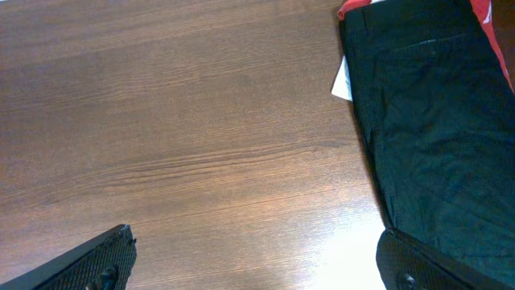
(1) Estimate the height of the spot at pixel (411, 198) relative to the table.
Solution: 25 mm
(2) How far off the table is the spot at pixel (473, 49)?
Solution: 40 mm
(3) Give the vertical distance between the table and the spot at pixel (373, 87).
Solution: 23 mm
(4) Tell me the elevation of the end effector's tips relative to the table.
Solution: 372 mm
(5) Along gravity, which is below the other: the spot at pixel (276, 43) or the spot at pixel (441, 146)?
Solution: The spot at pixel (276, 43)
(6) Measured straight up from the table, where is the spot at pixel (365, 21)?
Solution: 35 mm
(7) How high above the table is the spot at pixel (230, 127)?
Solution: 0 mm
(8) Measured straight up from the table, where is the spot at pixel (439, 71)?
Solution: 33 mm
